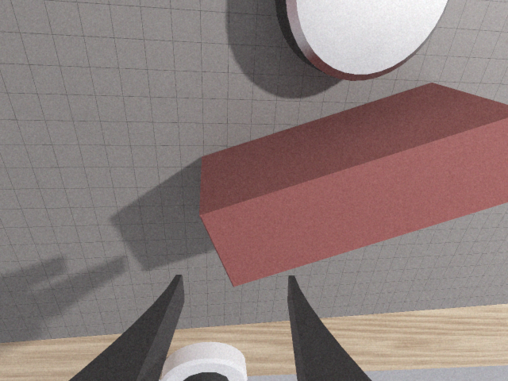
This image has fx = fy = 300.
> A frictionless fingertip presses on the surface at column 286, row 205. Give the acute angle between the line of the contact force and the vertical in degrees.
0 degrees
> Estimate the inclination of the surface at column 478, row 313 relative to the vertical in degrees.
90 degrees
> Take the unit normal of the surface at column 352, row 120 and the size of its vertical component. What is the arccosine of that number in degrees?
90 degrees
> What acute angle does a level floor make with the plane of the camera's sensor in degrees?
31 degrees
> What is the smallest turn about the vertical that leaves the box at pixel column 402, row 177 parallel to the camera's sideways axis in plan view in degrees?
16 degrees
